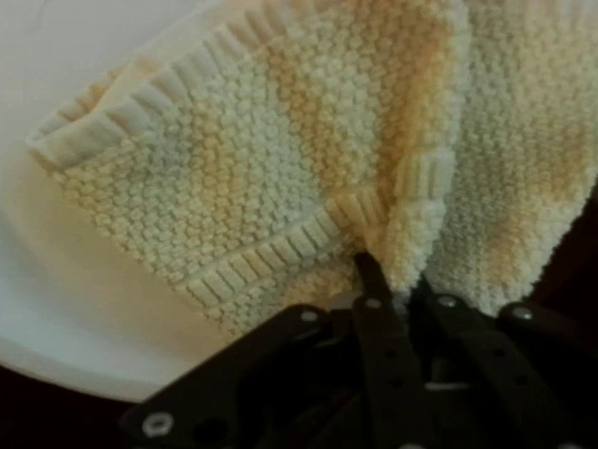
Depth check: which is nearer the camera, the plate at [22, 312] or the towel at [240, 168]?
The towel
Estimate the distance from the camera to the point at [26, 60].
14.7 cm
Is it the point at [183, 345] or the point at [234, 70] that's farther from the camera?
The point at [183, 345]
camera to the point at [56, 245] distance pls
18.1 cm
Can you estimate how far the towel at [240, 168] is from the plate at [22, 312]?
10.8 cm
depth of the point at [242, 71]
14.6 cm
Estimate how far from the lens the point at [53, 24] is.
14.3 cm
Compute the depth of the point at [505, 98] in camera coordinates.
14.8 cm
